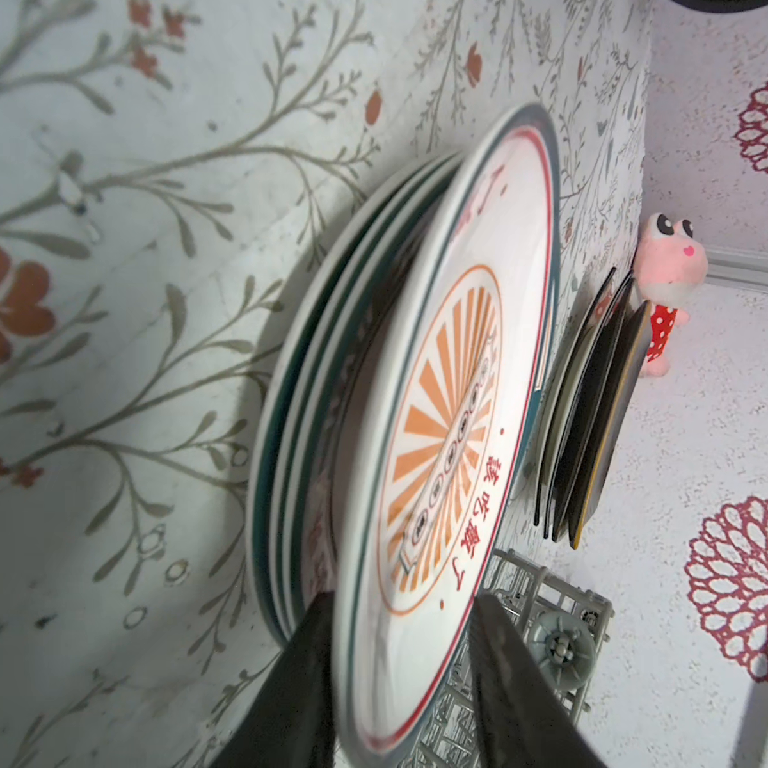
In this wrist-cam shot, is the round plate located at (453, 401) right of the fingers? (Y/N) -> Y
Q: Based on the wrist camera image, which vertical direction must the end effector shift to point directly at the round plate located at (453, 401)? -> up
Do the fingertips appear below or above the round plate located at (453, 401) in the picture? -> below
